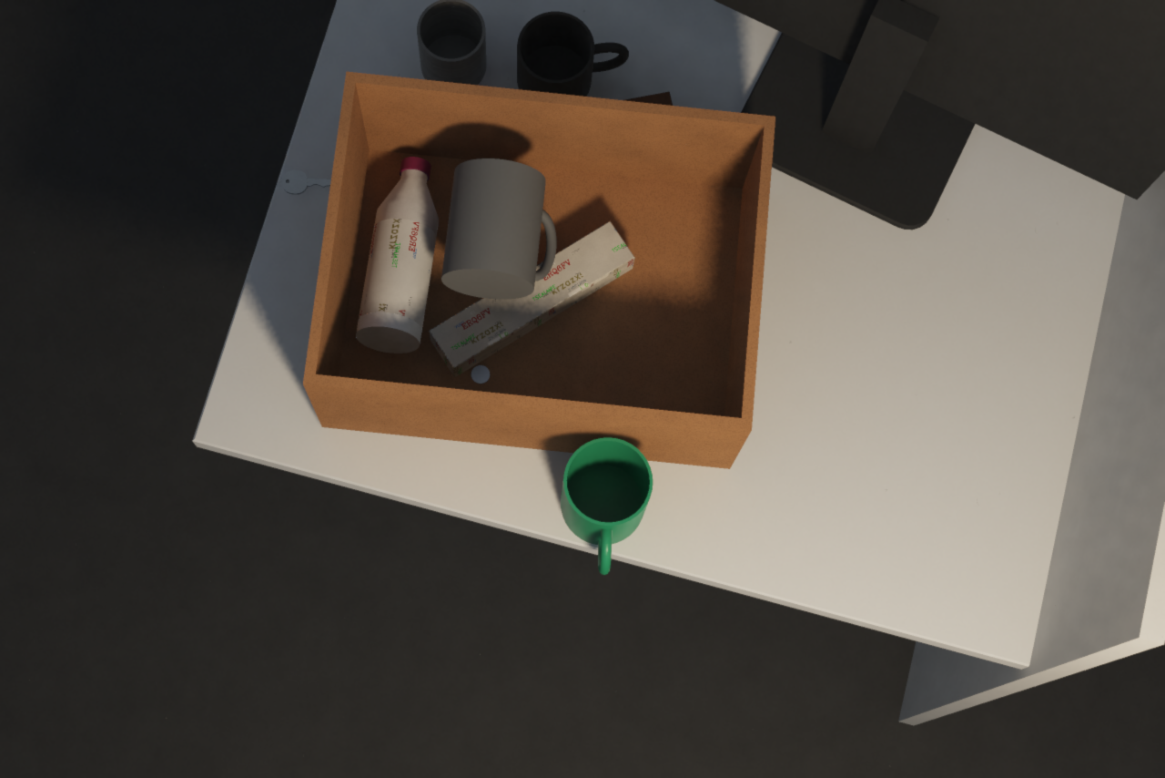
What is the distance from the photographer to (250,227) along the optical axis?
2479mm

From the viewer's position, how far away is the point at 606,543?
1.68m

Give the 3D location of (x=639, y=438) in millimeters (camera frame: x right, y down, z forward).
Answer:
(53, 46, 1711)

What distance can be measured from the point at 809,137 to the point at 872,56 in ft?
0.66

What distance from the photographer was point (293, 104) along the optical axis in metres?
2.52

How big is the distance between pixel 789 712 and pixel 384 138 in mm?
957

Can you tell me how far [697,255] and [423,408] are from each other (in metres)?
0.35

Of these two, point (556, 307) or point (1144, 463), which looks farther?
point (556, 307)

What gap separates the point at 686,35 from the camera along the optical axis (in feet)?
6.27

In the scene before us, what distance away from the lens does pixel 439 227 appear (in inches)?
72.76

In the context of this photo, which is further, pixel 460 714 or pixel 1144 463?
pixel 460 714

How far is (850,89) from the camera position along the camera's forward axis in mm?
1766

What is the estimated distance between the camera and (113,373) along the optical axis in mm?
2423

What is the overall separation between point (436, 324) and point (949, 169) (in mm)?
545

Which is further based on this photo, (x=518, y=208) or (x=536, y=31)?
(x=536, y=31)

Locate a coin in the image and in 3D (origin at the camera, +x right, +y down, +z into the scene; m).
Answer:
(480, 374), at (-0.101, -0.014, 1.810)

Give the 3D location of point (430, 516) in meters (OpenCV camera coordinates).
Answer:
(-0.198, 0.165, 2.392)

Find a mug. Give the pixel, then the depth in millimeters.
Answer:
[562, 55], 1897 millimeters

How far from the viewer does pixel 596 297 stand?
1.84 metres
